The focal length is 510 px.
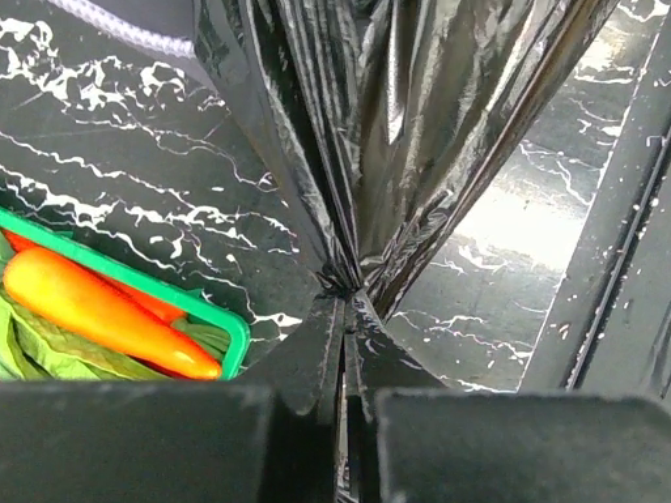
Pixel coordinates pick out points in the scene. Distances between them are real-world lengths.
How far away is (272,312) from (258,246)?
0.187ft

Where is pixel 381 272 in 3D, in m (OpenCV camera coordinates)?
(0.011, 0.005, 0.128)

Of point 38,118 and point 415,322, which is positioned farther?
point 38,118

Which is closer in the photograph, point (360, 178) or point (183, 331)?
point (360, 178)

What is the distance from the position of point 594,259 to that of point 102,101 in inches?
17.26

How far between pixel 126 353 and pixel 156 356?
0.03 meters

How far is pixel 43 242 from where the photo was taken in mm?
387

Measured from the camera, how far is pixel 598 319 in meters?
0.40

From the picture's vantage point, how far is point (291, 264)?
42.7 centimetres

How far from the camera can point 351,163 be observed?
4.58 inches

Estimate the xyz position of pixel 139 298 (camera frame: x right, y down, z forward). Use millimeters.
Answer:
(-149, 35, 391)

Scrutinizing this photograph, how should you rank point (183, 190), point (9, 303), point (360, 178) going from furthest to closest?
point (183, 190) → point (9, 303) → point (360, 178)

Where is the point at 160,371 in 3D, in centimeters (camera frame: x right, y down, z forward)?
(-13.0, 8.9, 38.4)

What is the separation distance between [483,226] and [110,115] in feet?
1.10

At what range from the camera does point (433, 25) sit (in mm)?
113

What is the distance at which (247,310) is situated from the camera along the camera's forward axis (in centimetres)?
43.2

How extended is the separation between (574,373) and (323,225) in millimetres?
356

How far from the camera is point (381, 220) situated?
0.12m

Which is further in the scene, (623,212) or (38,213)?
(38,213)

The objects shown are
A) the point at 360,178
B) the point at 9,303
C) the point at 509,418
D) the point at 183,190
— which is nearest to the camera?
the point at 509,418

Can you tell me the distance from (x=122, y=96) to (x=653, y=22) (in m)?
0.45

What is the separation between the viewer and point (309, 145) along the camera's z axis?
11.7 cm

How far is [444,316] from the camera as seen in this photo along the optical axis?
16.28 inches
